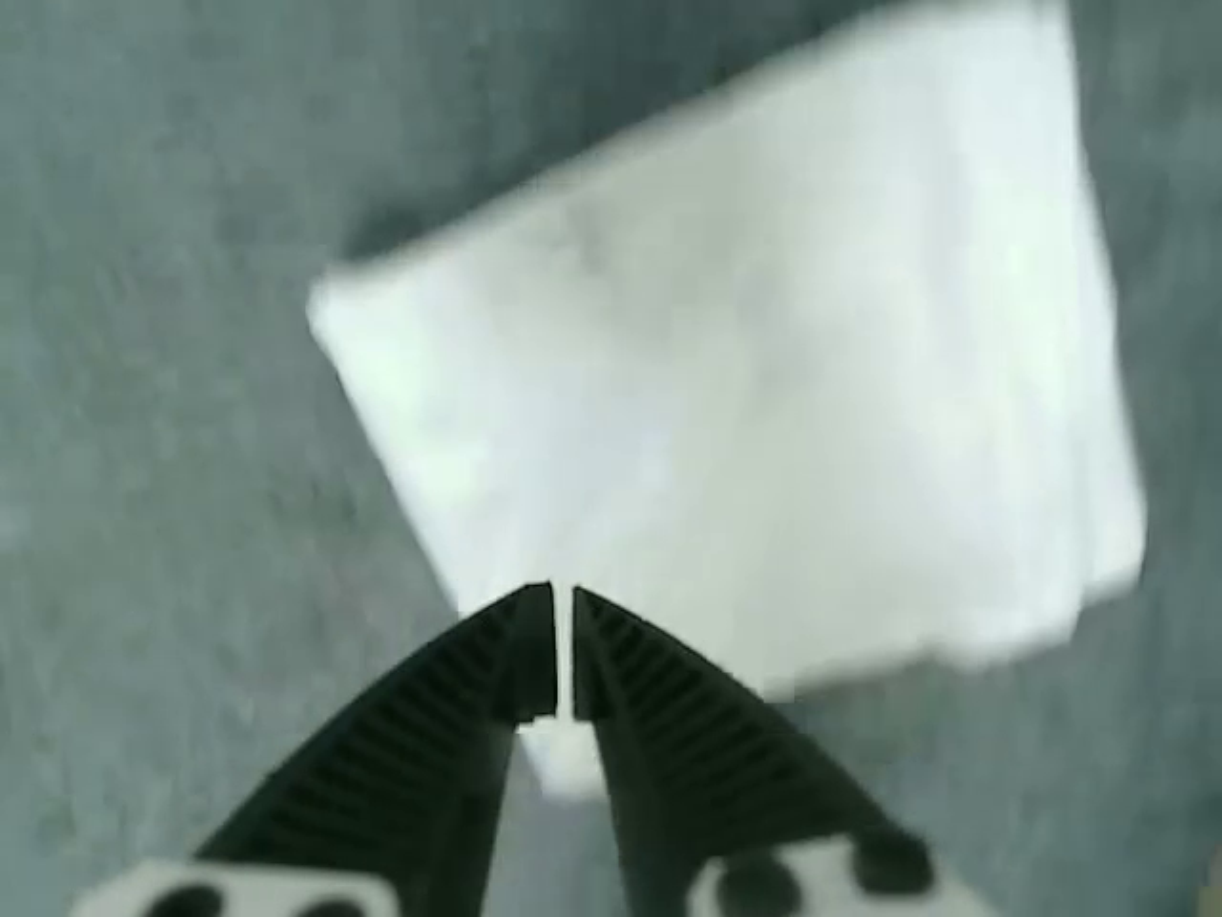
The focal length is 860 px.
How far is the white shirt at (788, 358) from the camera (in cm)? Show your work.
True size ≈ 19.1 cm
Endpoints: (365, 428), (1116, 305)
Size in the image = √((1116 - 365)² + (428 - 305)²) = 761 px
Distance from the camera = focal length × true size / size in the image = 860 × 19.1 / 761 = 21.6 cm
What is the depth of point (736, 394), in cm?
21.9
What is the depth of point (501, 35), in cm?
20.3
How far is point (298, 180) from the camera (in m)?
0.21
